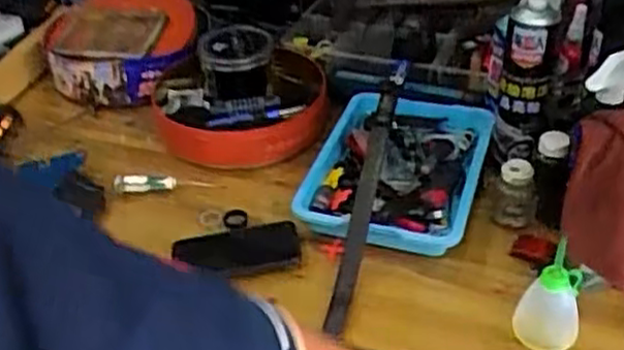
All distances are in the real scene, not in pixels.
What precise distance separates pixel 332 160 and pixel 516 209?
0.927 ft

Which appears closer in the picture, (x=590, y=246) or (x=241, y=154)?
(x=590, y=246)

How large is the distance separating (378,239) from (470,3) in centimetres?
63.8

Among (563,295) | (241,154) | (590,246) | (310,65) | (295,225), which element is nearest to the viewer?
(563,295)

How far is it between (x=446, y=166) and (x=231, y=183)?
32.4 centimetres

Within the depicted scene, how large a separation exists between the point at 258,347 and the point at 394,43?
4.628ft

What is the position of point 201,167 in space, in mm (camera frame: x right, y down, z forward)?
(-170, -11, 1143)

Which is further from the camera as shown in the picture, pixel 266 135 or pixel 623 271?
pixel 266 135

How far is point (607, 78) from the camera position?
3.159 ft

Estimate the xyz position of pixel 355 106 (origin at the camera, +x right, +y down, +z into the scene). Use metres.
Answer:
(0.071, -0.111, 1.213)

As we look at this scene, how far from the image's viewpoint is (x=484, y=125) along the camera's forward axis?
1190 mm

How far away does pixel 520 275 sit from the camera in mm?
947

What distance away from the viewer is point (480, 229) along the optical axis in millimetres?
1070

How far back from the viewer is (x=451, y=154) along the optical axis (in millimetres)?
1145

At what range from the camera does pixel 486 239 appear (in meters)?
1.05

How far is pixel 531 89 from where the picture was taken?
107.9 cm

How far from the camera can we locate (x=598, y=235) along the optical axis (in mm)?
893

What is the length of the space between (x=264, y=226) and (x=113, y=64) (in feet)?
1.36

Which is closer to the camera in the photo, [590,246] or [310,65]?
[590,246]

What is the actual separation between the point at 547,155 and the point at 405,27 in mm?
550

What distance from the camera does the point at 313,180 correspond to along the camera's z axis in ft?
3.68

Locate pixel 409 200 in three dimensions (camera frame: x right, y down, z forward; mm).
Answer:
(137, 36, 1052)

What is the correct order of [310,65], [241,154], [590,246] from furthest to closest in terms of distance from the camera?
[310,65] > [241,154] > [590,246]
